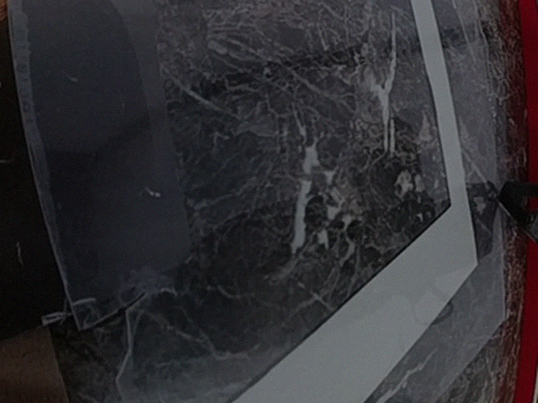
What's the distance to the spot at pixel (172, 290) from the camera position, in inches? The depth is 4.9 inches.
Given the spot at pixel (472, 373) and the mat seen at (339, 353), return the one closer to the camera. The mat seen at (339, 353), I think.
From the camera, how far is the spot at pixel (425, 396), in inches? 9.2 inches from the camera.
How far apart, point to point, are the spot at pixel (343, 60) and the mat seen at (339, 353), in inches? Around 4.6 inches.
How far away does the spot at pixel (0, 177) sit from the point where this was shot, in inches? 3.7 inches.
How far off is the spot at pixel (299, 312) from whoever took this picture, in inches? Estimated at 6.4 inches.
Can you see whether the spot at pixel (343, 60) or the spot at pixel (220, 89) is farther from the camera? I think the spot at pixel (343, 60).
